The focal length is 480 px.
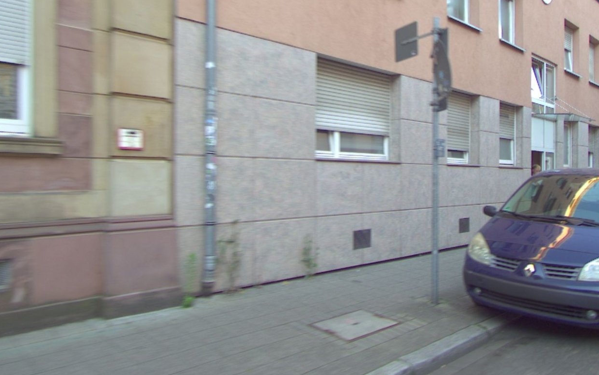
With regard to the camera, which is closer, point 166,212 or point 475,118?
point 166,212

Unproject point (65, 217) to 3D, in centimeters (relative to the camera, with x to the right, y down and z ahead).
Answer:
(-216, 27, 451)

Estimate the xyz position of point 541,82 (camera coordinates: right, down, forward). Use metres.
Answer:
(6.42, -2.68, 12.54)

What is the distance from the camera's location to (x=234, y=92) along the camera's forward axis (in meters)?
5.74

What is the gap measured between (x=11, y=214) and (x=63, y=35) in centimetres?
166

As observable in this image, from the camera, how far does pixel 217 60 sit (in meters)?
5.57

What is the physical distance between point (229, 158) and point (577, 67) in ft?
42.6

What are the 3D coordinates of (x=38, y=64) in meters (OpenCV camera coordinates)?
(-2.37, -1.08, 4.42)

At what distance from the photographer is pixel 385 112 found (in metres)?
8.07

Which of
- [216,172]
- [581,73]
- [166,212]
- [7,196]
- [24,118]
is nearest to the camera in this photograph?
[7,196]

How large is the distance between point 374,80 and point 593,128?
11603mm

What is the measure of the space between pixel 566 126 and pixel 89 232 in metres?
13.2

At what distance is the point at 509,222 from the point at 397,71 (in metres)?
3.72

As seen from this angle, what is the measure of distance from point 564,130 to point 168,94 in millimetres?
11950

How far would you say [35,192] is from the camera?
14.4 ft

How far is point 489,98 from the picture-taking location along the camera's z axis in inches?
400

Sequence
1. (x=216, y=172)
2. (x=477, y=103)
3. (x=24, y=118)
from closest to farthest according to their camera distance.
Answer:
(x=24, y=118) → (x=216, y=172) → (x=477, y=103)

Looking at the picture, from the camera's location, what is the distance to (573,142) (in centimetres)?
1437

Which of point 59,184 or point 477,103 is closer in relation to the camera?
point 59,184

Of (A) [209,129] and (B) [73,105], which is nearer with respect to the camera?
(B) [73,105]

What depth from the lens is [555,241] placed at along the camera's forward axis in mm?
4590

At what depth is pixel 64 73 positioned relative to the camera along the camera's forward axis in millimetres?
4550

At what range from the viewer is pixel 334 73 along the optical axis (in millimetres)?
7220
